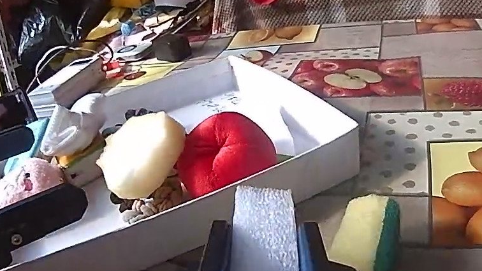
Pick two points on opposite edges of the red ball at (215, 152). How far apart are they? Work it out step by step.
True size ~ 6.5 cm
Edges: (177, 169), (263, 131)
Apparent size = sqrt((263 - 177)**2 + (169 - 131)**2) = 94 px
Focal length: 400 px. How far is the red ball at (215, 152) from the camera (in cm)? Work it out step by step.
Distance = focal length * true size / apparent size = 400 * 6.5 / 94 = 27.7 cm
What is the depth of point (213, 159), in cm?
26.3
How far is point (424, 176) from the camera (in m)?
0.278
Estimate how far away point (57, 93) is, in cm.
53.5
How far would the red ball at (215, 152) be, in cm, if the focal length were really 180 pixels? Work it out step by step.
Distance = focal length * true size / apparent size = 180 * 6.5 / 94 = 12.4 cm
